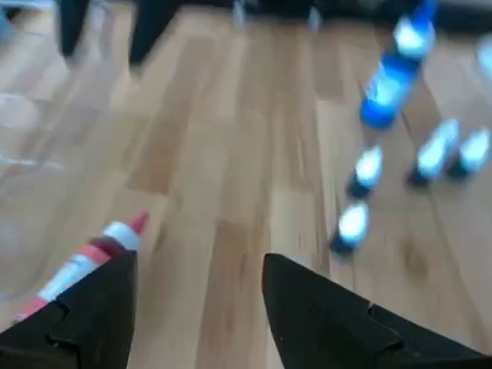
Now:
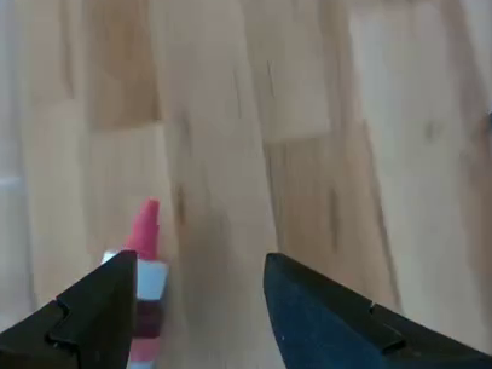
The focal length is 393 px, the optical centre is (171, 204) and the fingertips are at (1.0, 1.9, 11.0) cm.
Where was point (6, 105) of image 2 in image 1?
[83, 158]
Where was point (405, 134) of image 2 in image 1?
[288, 237]
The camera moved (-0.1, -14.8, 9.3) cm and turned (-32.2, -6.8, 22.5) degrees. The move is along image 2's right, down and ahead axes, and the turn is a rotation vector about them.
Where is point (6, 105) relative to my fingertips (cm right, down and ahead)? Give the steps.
In image 1: (83, 158)
Lens distortion: small
Corrected for the turn = (83, 158) rotated by (32.2, 6.8, -22.5) degrees = (54, -59)
Shift in y = -59 − 105 = -164 px
Pixels from centre = -59 − 204 = -263 px
Depth = (focal length × move down − pixels from centre × move ahead) / shift = (393 × (-14.8) − (-263) × 9.3) / (-164) = (-5816.4 − (-2445.9)) / (-164) = -3370.5 / (-164) = 20.6 cm
Right of the camera = (x − centre x) × depth / focal length = (6 − 171) × 20.6 / 393 = -8.6 cm
Down from the camera = (y − centre y) × depth / focal length = (105 − 204) × 20.6 / 393 = -5.2 cm
From the fingertips = (right, down, depth) − fingertips = (-8.6, -5.2, 20.6) − (1.0, 1.9, 11.0) = (-9.6, -7.1, 9.6) cm
Between the fingers? no
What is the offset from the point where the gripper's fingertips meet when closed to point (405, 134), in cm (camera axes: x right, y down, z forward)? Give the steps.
In image 1: (288, 237)
Lens distortion: small
Corrected for the turn = (288, 237) rotated by (32.2, 6.8, -22.5) degrees = (320, -71)
Shift in y = -71 − 134 = -205 px
Pixels from centre = -71 − 204 = -275 px
Depth = (focal length × move down − pixels from centre × move ahead) / shift = (393 × (-14.8) − (-275) × 9.3) / (-205) = (-5816.4 − (-2557.5)) / (-205) = -3258.9 / (-205) = 15.9 cm
Right of the camera = (x − centre x) × depth / focal length = (405 − 171) × 15.9 / 393 = 9.5 cm
Down from the camera = (y − centre y) × depth / focal length = (134 − 204) × 15.9 / 393 = -2.8 cm
From the fingertips = (right, down, depth) − fingertips = (9.5, -2.8, 15.9) − (1.0, 1.9, 11.0) = (8.5, -4.7, 4.9) cm
Between the fingers? no
